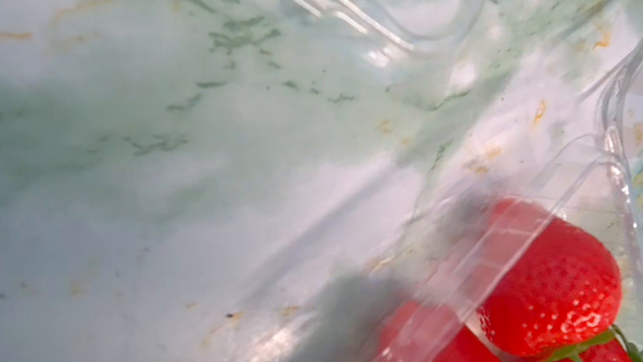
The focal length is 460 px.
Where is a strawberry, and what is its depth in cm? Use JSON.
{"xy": [554, 301], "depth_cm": 12.6}
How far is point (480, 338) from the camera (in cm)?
13.9
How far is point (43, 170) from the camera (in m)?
0.076
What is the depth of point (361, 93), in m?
0.108
